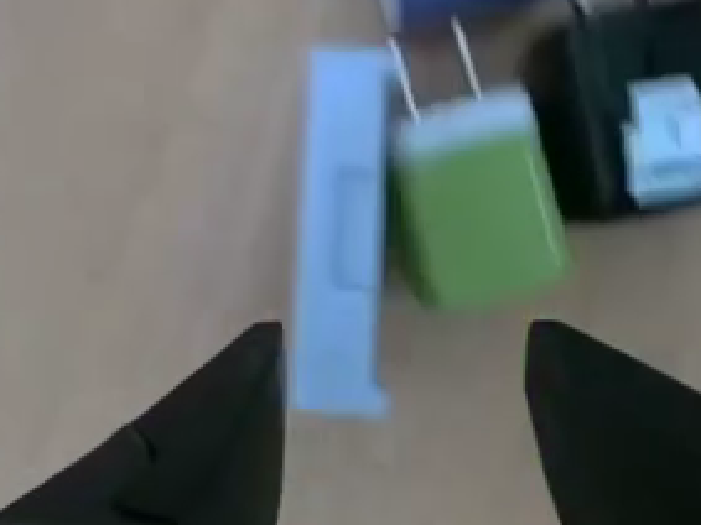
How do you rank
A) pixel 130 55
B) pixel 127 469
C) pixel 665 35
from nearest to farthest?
pixel 127 469 → pixel 665 35 → pixel 130 55

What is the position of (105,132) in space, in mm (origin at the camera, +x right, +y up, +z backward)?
(-51, 27, -163)

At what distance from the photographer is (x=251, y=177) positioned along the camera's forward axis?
0.165 m

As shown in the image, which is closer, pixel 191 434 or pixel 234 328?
pixel 191 434

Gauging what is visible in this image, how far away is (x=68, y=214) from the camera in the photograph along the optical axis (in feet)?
0.537

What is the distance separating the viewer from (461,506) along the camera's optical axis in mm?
171

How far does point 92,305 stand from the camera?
16.5 centimetres

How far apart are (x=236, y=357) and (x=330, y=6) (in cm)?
9.6

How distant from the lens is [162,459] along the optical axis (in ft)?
0.227

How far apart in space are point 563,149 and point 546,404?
0.060 m

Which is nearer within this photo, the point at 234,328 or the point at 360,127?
the point at 360,127

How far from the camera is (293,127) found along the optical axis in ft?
0.542

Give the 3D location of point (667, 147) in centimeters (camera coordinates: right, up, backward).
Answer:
(5.4, 2.0, -13.7)

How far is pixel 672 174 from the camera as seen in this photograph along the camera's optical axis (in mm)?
138

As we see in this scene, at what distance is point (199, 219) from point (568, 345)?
0.298 feet

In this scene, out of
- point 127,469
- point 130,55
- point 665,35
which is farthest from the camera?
point 130,55

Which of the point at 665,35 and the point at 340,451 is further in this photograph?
the point at 340,451

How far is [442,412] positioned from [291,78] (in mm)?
76

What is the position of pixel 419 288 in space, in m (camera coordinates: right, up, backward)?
(0.013, -0.005, -0.150)

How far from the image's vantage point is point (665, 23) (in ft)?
0.449

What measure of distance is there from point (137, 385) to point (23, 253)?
3.6cm

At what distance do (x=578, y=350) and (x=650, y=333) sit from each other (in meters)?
0.084

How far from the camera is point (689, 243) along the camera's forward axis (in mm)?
171
